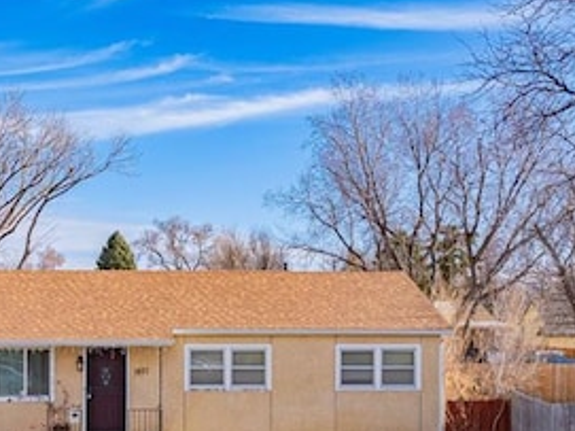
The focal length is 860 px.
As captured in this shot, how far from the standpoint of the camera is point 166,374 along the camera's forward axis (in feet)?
56.4

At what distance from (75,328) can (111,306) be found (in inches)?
50.4

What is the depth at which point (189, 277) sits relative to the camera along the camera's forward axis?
65.8 ft

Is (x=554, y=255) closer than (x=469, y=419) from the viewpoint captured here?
No

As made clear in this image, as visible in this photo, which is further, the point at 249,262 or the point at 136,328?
the point at 249,262

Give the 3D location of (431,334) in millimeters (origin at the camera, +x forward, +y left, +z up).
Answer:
(18176, -2916, -2482)

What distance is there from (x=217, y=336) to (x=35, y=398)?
3.95 meters

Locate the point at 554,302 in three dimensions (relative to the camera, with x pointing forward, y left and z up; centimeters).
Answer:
(4151, -1200, -413)

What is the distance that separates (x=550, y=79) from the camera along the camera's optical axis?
52.1 feet

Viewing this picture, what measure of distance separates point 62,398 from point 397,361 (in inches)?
275

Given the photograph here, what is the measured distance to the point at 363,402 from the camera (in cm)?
1792

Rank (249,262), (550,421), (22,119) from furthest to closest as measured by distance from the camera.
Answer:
1. (249,262)
2. (22,119)
3. (550,421)

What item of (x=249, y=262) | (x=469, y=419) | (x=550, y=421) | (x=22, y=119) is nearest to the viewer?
(x=550, y=421)

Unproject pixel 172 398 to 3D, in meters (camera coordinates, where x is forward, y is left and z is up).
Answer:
(17.15, 2.32, -3.73)

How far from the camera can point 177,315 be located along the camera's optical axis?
1779 cm

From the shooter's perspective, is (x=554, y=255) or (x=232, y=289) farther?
(x=554, y=255)

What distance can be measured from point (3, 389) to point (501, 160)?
2100 centimetres

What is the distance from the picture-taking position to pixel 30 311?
686 inches

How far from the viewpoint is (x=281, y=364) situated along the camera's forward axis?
17.7m

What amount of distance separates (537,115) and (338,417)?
683 cm

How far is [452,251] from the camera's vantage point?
114 ft

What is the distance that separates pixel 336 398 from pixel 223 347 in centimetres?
255

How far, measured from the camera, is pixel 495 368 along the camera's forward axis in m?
24.7
